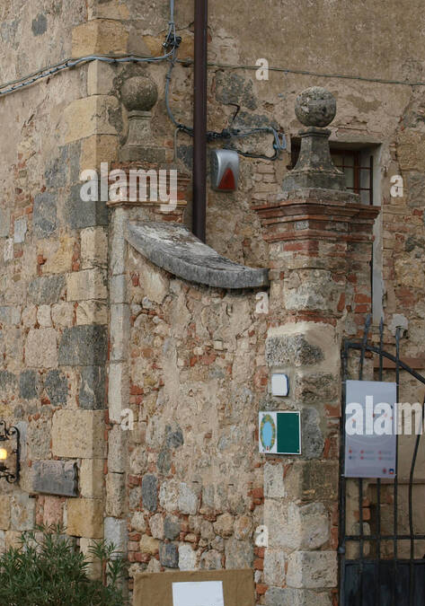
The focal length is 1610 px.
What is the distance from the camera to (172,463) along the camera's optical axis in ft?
30.1

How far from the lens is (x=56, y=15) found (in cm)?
1010

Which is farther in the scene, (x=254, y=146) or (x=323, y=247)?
(x=254, y=146)

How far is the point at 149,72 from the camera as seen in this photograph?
385 inches

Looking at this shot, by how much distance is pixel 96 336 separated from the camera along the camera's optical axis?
9660 millimetres

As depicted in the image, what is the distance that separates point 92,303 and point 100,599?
68.1 inches

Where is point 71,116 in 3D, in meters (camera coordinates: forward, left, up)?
(9.88, 0.87, 1.15)

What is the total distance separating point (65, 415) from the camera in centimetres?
988

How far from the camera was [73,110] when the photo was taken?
9855 millimetres

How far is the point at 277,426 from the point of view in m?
8.32

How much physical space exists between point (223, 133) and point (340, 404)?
2322mm

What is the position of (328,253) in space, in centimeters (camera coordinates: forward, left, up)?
(823, -59, 25)

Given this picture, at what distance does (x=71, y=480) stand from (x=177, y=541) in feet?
3.13

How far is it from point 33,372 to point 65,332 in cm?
53

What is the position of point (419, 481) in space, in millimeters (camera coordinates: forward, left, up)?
(10244, -1291, -1117)

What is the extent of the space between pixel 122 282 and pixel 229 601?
2117mm

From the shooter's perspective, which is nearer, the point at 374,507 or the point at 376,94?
the point at 374,507

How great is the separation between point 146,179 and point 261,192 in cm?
88

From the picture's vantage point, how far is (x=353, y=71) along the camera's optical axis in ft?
34.5

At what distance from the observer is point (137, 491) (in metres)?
9.44
